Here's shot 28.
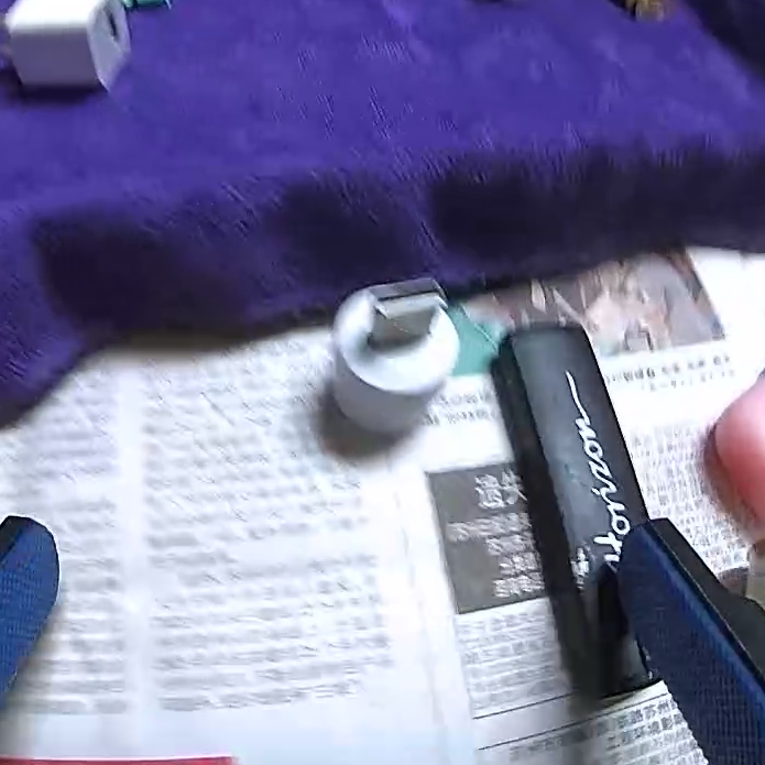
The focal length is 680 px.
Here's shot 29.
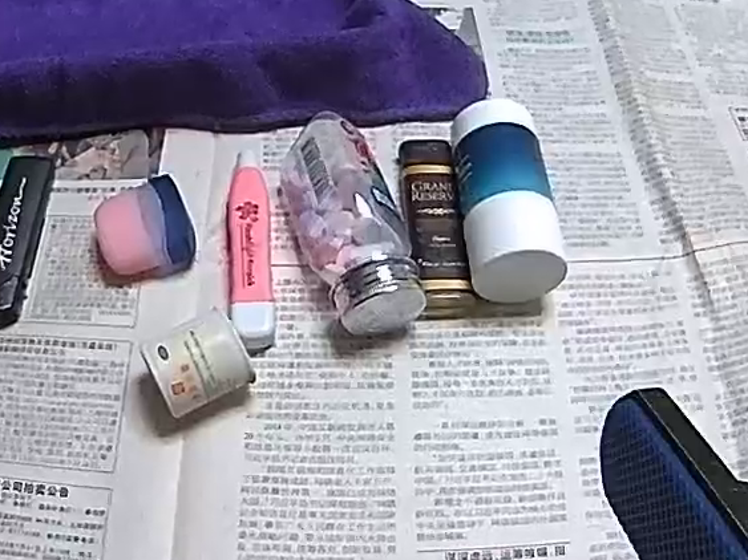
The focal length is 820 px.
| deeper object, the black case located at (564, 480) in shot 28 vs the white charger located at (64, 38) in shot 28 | the white charger |
